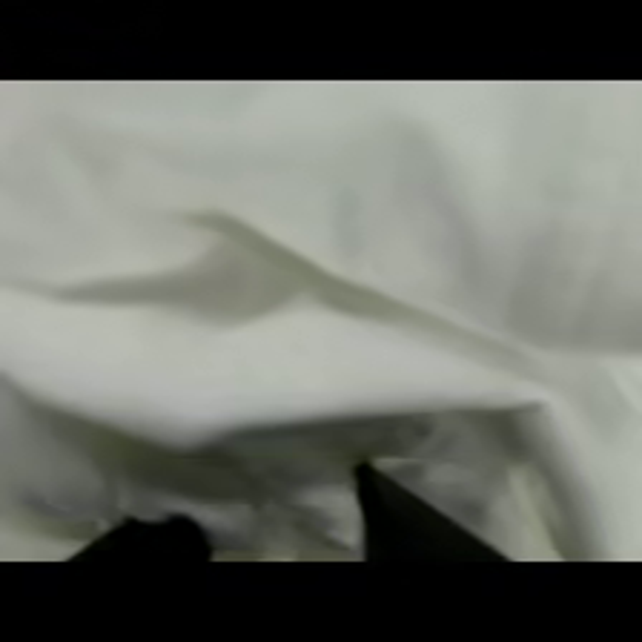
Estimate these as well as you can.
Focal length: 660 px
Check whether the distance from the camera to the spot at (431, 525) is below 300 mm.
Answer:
Yep
